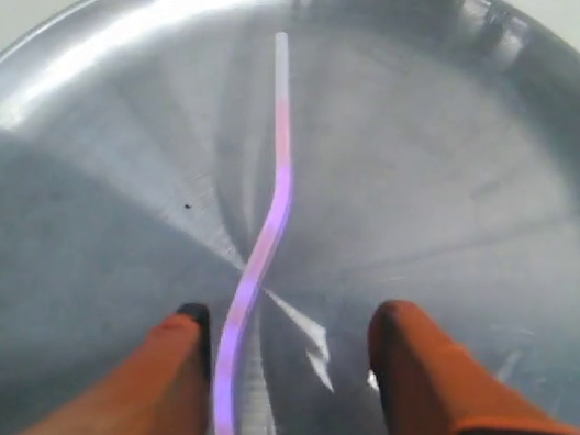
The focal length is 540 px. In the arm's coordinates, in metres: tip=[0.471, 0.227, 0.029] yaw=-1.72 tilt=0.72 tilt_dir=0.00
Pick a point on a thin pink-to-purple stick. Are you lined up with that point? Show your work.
Thin pink-to-purple stick: pixel (269, 229)
Spot straight below the gripper: (314, 356)
Gap right in the picture ≈ -0.014 m
Gap up in the picture ≈ 0.040 m
Picture right, in the arm's axes = (cos(yaw), sin(yaw)) = (cos(-1.72), sin(-1.72)) = (-0.149, -0.989)
Picture up, in the arm's axes = (-sin(yaw), cos(yaw)) = (0.989, -0.149)
Move = gap right × picture right + gap up × picture up = -0.014 × (-0.149, -0.989) + 0.040 × (0.989, -0.149) = (0.042, 0.008) m
Target = tip + move = (0.471, 0.227) + (0.042, 0.008) = (0.513, 0.235) m
Distance to move = √(0.042² + 0.008²) = 0.043 m
Lined up (within 0.02 m)? 0.043 ≥ 0.02, so no
